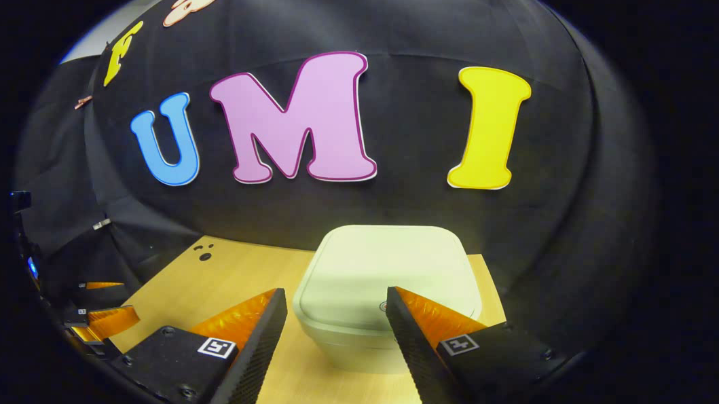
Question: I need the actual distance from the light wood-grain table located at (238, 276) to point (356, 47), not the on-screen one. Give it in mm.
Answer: 736 mm

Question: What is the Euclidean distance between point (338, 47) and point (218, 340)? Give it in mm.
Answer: 444 mm

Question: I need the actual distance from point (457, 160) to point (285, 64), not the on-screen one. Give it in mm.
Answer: 396 mm

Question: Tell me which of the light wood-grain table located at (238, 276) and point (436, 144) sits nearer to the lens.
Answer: point (436, 144)

